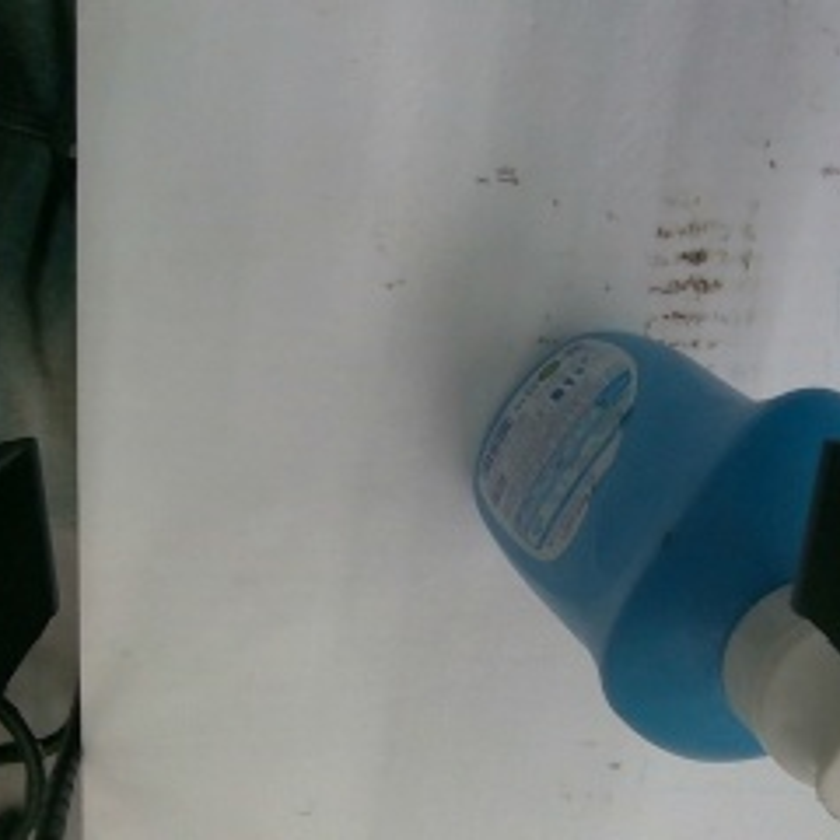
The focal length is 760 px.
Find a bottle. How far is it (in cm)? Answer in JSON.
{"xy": [645, 481], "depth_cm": 17.4}
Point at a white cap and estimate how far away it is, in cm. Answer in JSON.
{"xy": [831, 726], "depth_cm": 11.6}
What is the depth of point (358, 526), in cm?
31.2
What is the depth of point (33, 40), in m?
0.386
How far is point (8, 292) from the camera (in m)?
0.395
